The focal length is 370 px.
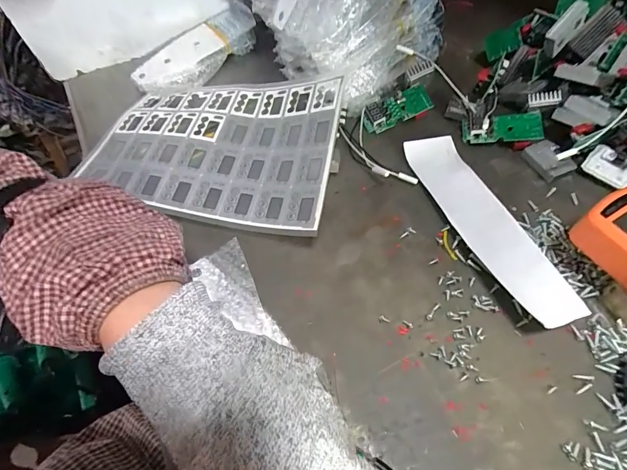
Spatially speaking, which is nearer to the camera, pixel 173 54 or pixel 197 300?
pixel 197 300

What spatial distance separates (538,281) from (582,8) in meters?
0.281

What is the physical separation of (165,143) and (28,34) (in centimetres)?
23.7

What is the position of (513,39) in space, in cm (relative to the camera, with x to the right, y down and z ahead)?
(25.5, -25.0, 46.6)

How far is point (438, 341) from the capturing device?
298mm

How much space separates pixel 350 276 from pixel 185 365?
18.0 centimetres

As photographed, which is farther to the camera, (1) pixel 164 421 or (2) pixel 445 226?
(2) pixel 445 226

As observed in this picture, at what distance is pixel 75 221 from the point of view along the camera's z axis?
23.0 cm

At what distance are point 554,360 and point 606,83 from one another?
0.280 m

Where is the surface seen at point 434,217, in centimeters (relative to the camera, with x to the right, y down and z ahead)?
(11.8, -1.7, 35.9)

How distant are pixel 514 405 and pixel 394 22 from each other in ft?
1.282

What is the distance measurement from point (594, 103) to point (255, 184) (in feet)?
1.132

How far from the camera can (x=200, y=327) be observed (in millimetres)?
193

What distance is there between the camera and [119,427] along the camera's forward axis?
46.3 cm

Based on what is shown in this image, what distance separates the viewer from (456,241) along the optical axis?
343 mm

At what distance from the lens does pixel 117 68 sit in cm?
49.4

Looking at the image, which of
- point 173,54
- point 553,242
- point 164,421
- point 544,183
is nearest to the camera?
point 164,421

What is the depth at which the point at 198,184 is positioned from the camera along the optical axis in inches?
14.38

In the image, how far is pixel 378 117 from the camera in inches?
16.35

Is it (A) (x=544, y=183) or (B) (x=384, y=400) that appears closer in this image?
(B) (x=384, y=400)

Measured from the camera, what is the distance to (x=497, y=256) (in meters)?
0.324

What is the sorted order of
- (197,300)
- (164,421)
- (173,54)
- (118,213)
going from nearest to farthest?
(164,421) → (197,300) → (118,213) → (173,54)

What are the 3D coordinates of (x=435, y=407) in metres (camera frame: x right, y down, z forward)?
(0.091, 0.129, 0.273)
